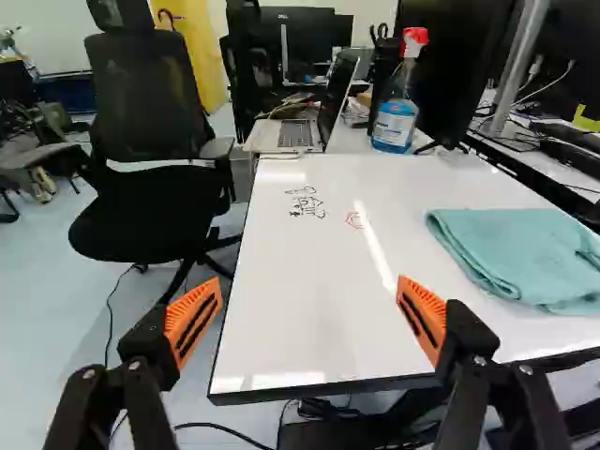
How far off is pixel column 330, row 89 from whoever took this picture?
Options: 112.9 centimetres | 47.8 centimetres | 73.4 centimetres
73.4 centimetres
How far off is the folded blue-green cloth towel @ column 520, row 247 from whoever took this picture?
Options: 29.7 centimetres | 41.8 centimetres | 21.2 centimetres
29.7 centimetres
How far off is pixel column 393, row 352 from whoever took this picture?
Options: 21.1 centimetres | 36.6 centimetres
21.1 centimetres
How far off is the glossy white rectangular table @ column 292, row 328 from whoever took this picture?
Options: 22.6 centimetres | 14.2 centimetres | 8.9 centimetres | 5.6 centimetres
22.6 centimetres
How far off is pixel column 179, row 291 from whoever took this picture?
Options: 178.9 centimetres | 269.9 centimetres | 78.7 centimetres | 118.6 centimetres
118.6 centimetres
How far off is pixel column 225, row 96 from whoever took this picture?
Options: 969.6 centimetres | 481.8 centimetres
481.8 centimetres
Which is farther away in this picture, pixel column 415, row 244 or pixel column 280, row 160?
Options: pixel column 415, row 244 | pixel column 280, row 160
pixel column 280, row 160
